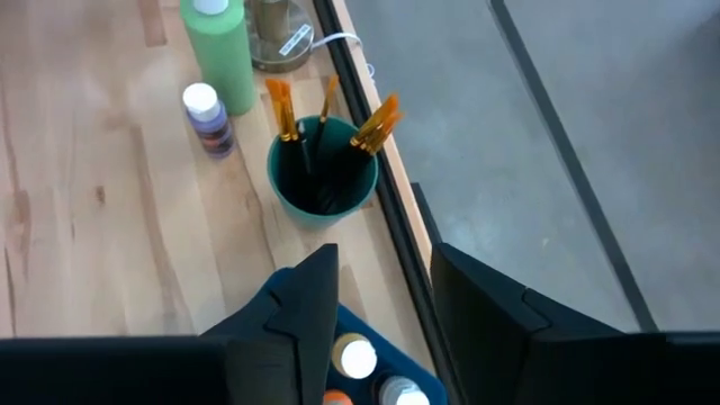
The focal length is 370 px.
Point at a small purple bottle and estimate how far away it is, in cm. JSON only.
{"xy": [206, 111], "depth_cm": 31.2}
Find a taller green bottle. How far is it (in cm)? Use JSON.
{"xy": [214, 17], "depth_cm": 28.7}
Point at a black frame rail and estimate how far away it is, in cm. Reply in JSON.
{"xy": [390, 201], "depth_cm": 40.2}
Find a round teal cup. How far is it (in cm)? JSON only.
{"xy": [341, 129], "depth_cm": 30.4}
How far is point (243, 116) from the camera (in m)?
0.417
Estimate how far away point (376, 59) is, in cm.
148.6
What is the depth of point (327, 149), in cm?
31.9
